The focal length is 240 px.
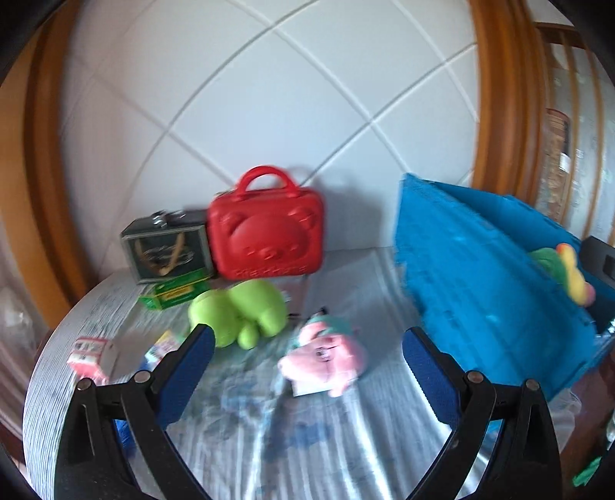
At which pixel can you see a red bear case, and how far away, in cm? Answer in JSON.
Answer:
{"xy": [267, 239], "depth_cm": 55.1}

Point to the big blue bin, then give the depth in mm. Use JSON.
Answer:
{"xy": [481, 292], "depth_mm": 249}

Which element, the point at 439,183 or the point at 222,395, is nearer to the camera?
the point at 222,395

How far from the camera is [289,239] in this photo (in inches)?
22.21

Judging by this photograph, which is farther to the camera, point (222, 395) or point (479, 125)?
point (479, 125)

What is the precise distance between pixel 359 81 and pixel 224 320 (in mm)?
708

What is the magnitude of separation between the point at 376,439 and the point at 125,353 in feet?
1.770

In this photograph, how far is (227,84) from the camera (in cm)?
48.1

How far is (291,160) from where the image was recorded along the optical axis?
0.628m

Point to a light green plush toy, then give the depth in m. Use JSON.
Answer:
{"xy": [240, 310], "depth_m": 0.432}

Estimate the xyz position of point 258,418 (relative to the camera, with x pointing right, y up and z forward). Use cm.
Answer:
(-7.8, -26.3, 31.5)

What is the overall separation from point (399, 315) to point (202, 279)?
0.502 meters

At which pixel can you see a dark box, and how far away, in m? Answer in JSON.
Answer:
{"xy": [167, 250], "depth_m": 0.563}

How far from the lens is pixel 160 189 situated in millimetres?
584

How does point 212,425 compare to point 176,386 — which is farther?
point 212,425

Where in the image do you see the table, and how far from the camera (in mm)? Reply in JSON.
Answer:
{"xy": [346, 454], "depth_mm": 261}

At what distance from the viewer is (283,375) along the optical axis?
39.2 centimetres

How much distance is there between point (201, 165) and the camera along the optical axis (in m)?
0.582

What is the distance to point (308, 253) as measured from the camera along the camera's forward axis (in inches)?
23.83

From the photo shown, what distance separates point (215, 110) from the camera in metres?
0.513

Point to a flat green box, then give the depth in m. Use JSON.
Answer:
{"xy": [175, 294], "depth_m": 0.531}

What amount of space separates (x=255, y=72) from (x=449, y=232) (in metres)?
0.604

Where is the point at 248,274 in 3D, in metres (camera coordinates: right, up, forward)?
(-0.151, -0.044, 0.602)
